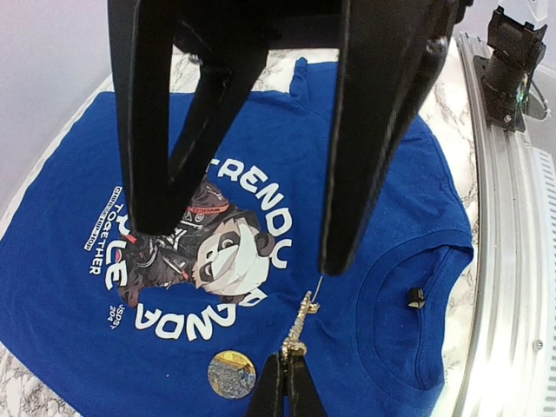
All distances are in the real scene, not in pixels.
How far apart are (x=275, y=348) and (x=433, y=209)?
20.3 cm

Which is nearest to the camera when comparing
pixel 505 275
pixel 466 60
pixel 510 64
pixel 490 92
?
pixel 505 275

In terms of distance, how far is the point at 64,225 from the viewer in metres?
0.328

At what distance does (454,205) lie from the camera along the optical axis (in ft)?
0.878

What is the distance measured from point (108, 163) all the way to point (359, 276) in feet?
1.211

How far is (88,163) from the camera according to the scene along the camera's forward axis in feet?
1.253

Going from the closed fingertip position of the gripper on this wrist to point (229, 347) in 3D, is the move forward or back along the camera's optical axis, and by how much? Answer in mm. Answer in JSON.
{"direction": "forward", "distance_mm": 142}

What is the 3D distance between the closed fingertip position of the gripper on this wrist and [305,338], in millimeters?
149

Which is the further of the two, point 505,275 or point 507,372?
point 505,275

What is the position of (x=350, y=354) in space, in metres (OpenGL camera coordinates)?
(0.056, -0.115, -0.220)

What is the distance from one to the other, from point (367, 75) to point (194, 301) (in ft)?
0.859

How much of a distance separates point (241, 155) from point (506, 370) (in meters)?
0.369

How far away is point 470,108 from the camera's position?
35.1 cm

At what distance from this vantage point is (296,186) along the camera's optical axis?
1.020 feet

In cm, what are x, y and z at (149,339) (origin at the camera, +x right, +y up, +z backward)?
(-12.8, -12.0, -24.5)

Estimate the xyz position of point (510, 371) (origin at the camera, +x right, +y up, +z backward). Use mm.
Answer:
(214, -148, -191)

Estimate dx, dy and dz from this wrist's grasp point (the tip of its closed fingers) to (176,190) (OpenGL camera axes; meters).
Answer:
(-0.030, 0.060, 0.016)

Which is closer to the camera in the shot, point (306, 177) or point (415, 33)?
point (415, 33)

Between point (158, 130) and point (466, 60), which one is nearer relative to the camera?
point (158, 130)

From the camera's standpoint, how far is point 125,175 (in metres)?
0.064

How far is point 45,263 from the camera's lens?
0.987 feet

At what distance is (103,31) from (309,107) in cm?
52.1

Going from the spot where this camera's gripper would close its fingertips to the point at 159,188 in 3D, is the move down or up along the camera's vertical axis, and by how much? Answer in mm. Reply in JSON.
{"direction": "up", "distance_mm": 60}

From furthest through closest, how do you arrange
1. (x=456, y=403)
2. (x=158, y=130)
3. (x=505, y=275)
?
(x=505, y=275), (x=456, y=403), (x=158, y=130)

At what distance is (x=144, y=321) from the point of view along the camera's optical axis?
0.255 metres

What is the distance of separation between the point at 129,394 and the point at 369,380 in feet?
0.729

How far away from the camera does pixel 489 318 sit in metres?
0.220
